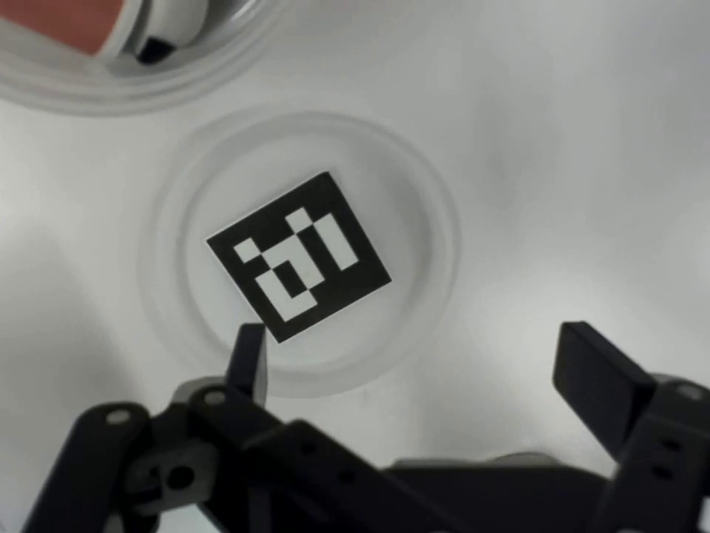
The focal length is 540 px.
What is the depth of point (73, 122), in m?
0.194
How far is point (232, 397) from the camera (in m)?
0.116
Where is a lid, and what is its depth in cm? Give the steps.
Pixel: (302, 239)
Opposite edges: (156, 203), (447, 300)
Size in pixels = sqrt((447 - 156)^2 + (300 - 203)^2) = 307 px
Physical size ≈ 12.7 cm
Depth = focal length * physical size / size in pixels = 540 * 12.7 / 307 = 22.3 cm
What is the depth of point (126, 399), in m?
0.242
